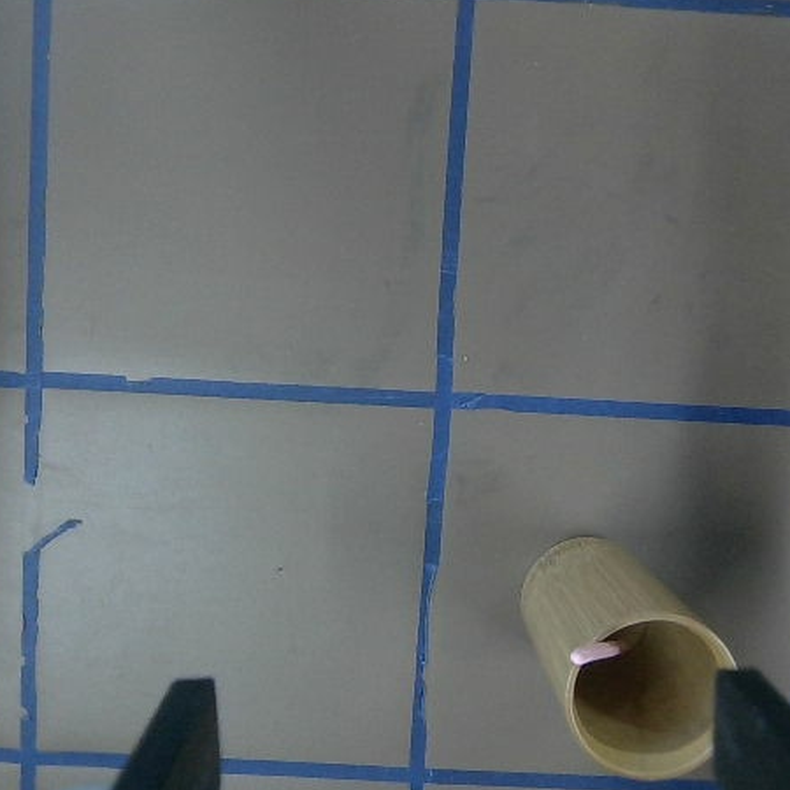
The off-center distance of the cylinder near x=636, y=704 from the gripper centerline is 5 in right.
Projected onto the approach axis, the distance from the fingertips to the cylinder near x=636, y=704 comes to 11 in.
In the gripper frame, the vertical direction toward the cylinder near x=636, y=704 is down.
